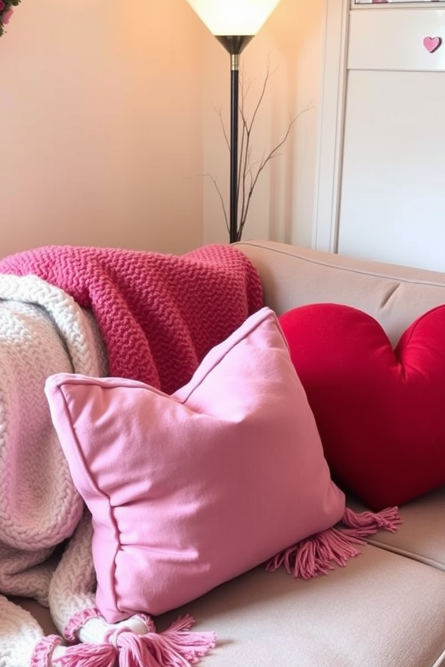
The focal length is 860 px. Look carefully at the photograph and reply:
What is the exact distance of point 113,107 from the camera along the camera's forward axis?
2.38 m

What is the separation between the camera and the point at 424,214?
2322 millimetres

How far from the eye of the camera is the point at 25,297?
1393 mm

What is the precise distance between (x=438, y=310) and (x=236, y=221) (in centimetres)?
97

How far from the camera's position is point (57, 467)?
1282 mm

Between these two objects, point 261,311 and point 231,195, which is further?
point 231,195

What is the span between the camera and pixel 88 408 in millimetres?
1160

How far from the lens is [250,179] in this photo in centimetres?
265

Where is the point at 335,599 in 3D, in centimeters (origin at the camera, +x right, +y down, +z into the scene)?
(16, 38, 124)

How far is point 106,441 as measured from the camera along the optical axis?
1.16m

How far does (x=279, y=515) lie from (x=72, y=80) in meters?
1.43

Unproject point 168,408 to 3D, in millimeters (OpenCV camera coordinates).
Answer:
(-77, 107, 1220)

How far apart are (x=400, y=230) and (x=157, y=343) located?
1082 mm

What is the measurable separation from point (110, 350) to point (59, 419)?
28 cm

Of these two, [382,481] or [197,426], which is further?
[382,481]

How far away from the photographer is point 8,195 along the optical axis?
2.14 metres

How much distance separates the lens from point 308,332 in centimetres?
158

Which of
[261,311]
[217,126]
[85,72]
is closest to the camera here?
[261,311]

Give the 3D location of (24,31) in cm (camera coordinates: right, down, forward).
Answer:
(-49, -74, 208)

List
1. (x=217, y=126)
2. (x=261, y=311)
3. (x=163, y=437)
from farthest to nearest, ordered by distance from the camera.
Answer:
(x=217, y=126) → (x=261, y=311) → (x=163, y=437)

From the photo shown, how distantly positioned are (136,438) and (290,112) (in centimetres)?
158

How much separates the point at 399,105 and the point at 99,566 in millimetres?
1555

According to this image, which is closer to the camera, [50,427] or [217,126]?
[50,427]
